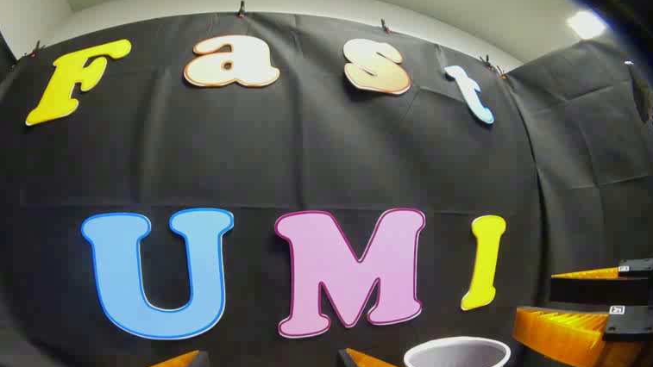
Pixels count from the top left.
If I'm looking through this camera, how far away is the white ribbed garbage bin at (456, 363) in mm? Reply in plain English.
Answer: The camera is 461 millimeters from the white ribbed garbage bin at (456, 363).
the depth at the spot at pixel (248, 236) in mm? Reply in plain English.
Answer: Roughly 533 millimeters from the viewpoint.
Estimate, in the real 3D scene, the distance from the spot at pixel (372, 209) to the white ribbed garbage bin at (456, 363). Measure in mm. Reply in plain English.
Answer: Best guess: 473 millimeters.
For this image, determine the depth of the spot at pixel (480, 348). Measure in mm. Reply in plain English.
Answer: It's roughly 455 millimeters from the lens.
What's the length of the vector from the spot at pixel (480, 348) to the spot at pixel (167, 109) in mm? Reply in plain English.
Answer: Roughly 964 millimeters.
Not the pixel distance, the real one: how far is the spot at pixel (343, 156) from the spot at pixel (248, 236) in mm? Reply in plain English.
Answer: The distance is about 298 millimeters.
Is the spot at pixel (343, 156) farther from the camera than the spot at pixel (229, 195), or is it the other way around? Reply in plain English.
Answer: I think the spot at pixel (343, 156).
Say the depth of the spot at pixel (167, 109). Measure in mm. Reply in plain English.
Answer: 552 millimeters or so.
